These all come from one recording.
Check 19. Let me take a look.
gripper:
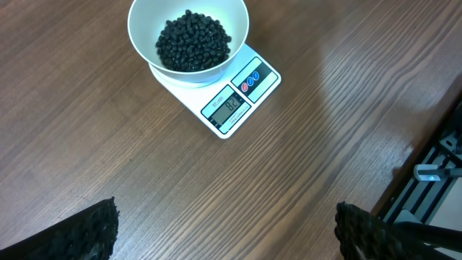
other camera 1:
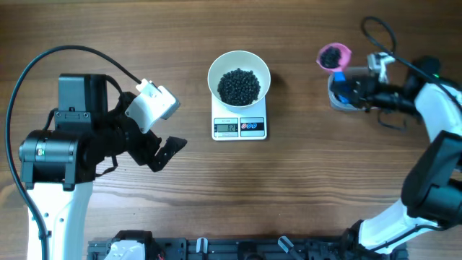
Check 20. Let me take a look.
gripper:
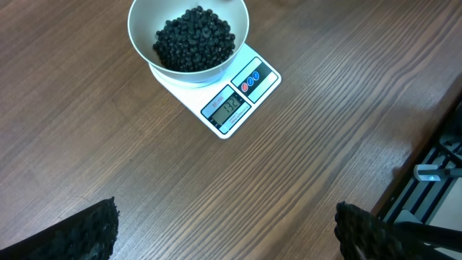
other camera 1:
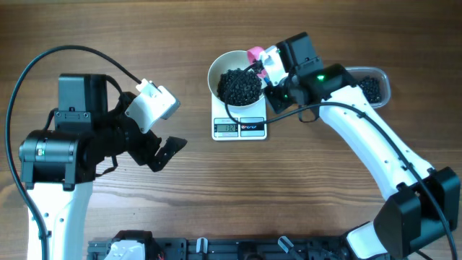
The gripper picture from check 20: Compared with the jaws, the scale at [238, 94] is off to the right.
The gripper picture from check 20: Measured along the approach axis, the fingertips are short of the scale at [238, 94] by three hundred four millimetres.
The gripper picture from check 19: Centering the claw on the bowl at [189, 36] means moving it sixty-eight millimetres to the left and forty-three millimetres up.
